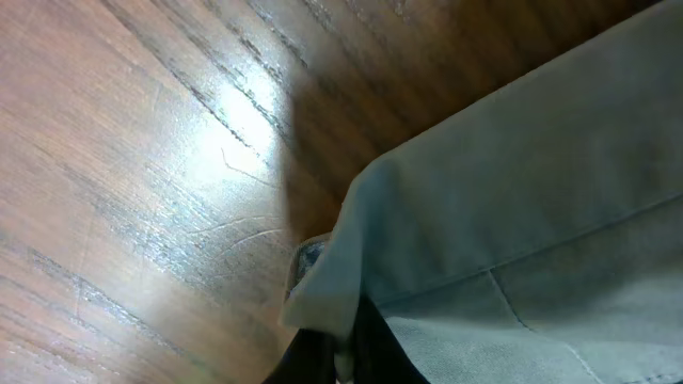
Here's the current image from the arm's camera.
Q: the depth at the spot at (502, 29) in centimetres?
A: 6.4
Q: Quick check: how far is the spot at (343, 128) from the spot at (80, 21) in centimetres?
A: 5.6
Q: Estimate the true distance between the spot at (455, 276) and the spot at (167, 265). In centimetres, please.
A: 7.9
Q: Of the spot at (80, 21) and the spot at (455, 276), which has the smaller depth?
A: spot at (80, 21)
Q: Which one is closer up, the spot at (170, 323) or the spot at (343, 128)?
A: spot at (343, 128)
